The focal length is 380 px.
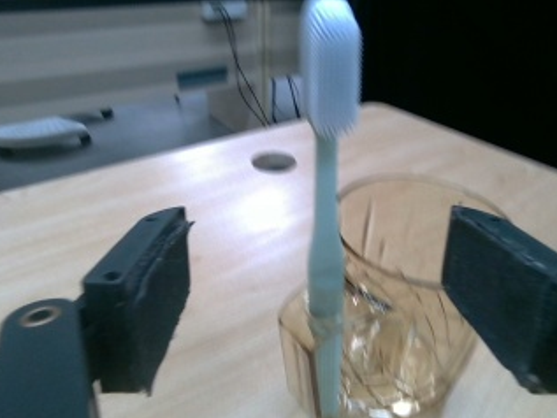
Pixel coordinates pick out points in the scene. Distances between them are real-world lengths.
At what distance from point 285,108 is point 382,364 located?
6.140ft

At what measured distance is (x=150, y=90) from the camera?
144.7 centimetres

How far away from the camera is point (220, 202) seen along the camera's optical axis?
355 mm

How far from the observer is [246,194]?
0.370 m

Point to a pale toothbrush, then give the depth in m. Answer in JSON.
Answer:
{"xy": [329, 201], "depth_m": 0.112}

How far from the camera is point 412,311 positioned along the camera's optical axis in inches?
5.44

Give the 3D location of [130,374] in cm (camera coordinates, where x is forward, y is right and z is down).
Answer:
(7.1, -2.8, 3.1)

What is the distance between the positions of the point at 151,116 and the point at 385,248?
2.222m

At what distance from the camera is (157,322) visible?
0.078 meters

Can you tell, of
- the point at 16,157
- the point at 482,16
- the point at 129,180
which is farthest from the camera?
the point at 16,157

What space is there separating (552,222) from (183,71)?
1.407 metres

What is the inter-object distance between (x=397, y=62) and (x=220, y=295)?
4.770 ft

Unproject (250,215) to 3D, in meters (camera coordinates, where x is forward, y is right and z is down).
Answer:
(0.340, -0.025, 0.005)

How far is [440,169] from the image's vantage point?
1.356ft

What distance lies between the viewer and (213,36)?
146.4cm

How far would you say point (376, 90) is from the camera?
1601 mm

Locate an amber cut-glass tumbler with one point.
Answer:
[405, 288]

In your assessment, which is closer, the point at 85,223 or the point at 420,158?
the point at 85,223

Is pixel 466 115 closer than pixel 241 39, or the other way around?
pixel 466 115
